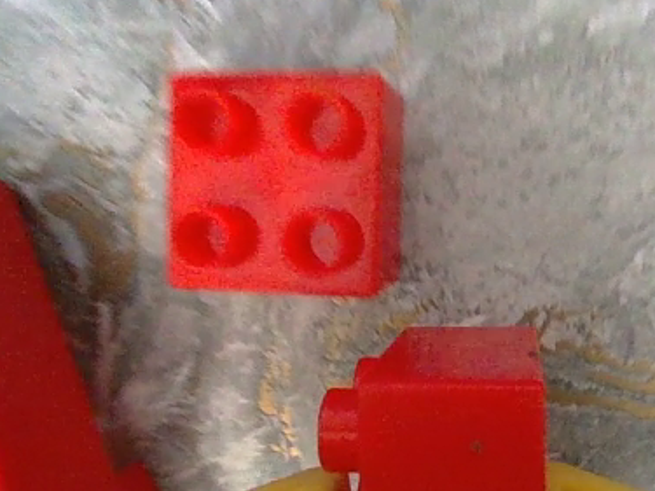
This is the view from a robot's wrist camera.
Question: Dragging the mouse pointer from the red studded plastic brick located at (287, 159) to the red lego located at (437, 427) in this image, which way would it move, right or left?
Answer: right

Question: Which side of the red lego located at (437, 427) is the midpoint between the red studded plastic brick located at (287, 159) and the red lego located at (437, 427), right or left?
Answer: left

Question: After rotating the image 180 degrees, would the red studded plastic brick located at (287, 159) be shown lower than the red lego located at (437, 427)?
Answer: yes

